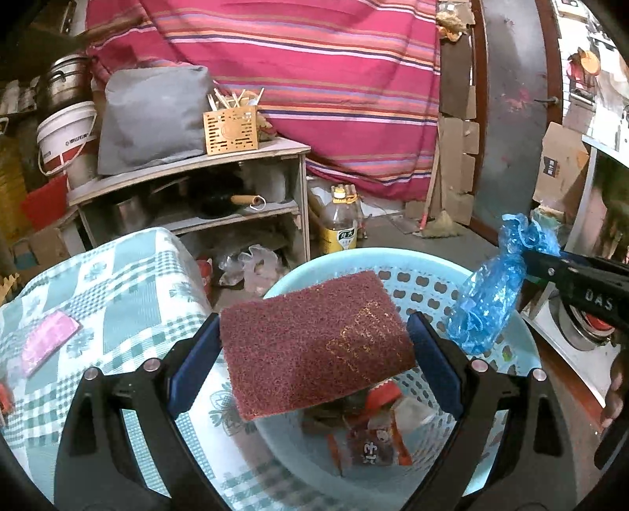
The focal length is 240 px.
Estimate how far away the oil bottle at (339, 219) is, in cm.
106.7
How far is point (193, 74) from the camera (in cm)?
50.5
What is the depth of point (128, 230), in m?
0.650
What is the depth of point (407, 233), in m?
1.352
